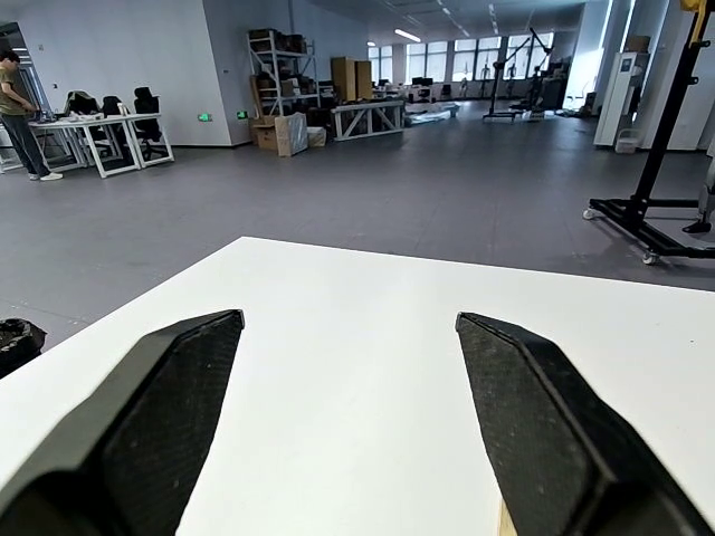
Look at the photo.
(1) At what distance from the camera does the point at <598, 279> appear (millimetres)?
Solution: 436
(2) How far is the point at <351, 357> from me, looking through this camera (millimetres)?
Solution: 334
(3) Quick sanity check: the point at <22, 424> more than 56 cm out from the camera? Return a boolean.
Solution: false
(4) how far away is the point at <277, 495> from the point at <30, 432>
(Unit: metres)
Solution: 0.212
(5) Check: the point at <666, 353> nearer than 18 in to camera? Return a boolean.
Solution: true
